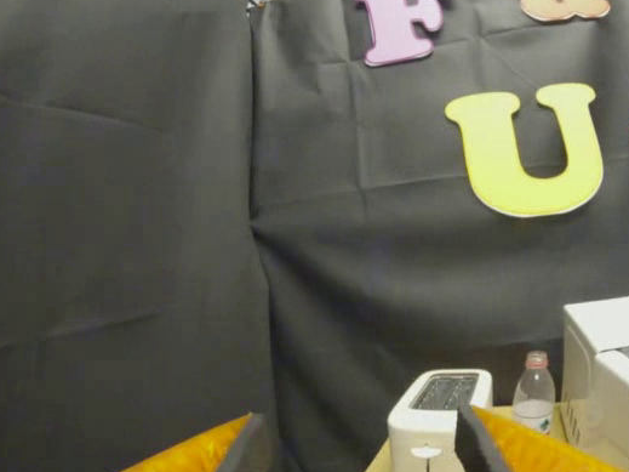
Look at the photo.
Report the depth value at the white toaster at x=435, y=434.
around 16.8 inches
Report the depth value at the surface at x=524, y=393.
around 18.9 inches
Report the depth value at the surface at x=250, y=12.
around 43.4 inches
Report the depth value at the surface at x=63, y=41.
around 20.5 inches
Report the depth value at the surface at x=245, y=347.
around 32.0 inches
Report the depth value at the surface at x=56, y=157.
around 20.5 inches
